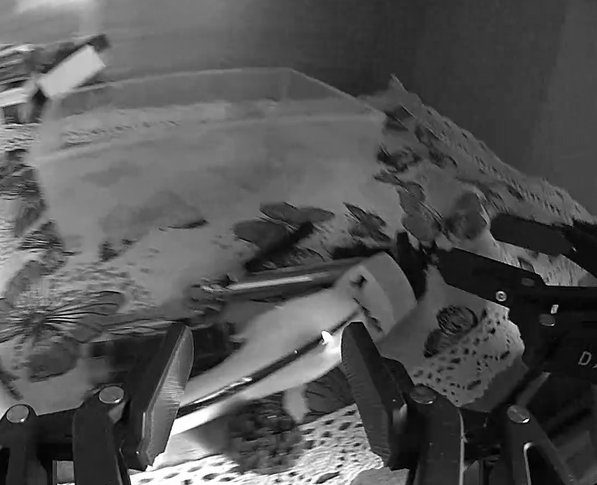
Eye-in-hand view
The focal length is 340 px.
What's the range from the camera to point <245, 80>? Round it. About 34 cm.
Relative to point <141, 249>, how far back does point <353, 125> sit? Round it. About 4 cm.
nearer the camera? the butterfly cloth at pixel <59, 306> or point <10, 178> The butterfly cloth at pixel <59, 306>.
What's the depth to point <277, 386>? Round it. About 13 cm.
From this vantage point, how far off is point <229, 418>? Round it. About 13 cm.
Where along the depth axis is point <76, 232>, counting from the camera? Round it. About 18 cm.
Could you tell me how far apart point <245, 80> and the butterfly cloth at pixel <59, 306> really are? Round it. About 29 cm.
